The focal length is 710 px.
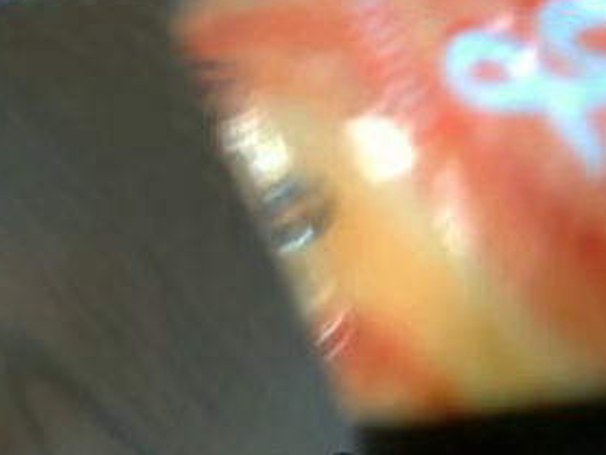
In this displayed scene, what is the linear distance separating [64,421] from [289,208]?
0.12 meters

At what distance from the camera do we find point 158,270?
0.412 ft

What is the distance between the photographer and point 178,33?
4.01 inches

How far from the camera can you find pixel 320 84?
84mm

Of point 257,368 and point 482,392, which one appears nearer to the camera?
point 482,392

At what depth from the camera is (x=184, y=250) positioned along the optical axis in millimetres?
118

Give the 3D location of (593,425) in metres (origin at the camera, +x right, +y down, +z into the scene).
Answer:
(0.029, 0.020, 0.069)

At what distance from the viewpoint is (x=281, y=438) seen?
0.367ft

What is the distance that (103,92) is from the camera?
0.12 m

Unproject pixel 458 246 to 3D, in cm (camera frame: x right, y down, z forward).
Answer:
(1.6, 0.2, 7.5)

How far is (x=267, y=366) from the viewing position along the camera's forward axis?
109 millimetres

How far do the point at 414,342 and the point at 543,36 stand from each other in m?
0.04

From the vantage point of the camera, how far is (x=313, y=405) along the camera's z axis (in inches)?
4.05

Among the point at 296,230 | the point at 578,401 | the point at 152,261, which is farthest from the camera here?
the point at 152,261

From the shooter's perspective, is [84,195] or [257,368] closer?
[257,368]

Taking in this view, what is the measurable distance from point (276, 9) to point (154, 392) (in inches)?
3.35

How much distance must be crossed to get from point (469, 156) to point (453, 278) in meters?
0.01

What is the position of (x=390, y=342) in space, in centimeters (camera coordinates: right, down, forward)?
(1.1, 1.4, 8.7)

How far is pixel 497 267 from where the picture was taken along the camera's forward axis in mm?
72

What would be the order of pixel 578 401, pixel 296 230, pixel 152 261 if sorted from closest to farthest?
pixel 578 401, pixel 296 230, pixel 152 261

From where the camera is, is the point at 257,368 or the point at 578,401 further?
the point at 257,368

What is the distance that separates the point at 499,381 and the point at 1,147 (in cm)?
13.1

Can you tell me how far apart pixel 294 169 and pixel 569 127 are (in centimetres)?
3.8
